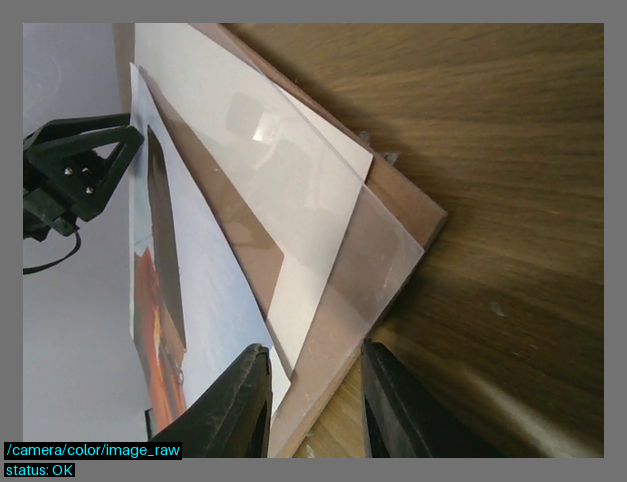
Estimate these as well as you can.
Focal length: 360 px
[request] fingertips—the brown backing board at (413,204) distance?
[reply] 0.049 metres
